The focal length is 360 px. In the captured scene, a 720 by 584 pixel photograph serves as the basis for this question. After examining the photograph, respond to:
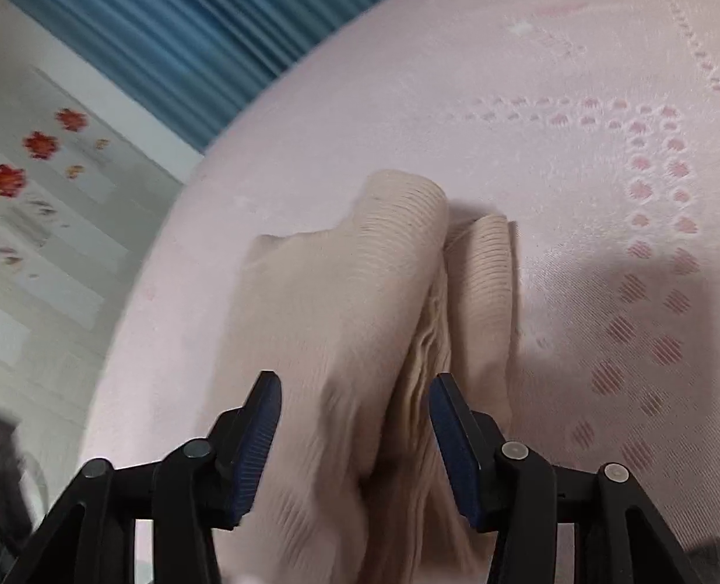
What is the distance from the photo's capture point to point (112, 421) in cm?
55.0

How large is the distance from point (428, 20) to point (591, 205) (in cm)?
66.4

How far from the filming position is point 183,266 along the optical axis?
680mm

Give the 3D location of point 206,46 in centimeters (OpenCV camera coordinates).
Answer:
(-92.8, -149.6, 167.4)

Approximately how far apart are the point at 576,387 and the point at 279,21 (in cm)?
225.0

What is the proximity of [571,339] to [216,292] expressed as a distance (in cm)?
44.6

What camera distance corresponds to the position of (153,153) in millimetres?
2257

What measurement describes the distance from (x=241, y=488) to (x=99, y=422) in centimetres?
81.7

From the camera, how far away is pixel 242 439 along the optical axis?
0.080 metres

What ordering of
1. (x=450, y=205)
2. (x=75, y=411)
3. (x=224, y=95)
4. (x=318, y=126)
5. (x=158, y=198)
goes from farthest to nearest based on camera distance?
(x=158, y=198)
(x=224, y=95)
(x=75, y=411)
(x=318, y=126)
(x=450, y=205)

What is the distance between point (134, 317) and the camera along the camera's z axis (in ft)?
2.661

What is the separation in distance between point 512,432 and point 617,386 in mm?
55

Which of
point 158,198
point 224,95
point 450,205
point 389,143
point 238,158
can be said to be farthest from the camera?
point 158,198

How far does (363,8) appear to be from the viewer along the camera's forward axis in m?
1.594

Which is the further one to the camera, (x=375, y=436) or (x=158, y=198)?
(x=158, y=198)

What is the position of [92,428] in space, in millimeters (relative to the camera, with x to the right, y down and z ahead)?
(-636, 329, 642)

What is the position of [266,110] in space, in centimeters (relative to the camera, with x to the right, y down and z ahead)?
(-30.6, -59.7, 105.6)

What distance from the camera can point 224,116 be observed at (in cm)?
206.8

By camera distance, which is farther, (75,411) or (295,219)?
(75,411)

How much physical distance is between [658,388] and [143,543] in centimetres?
49.2

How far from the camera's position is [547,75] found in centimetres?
27.0

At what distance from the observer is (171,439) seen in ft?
1.157
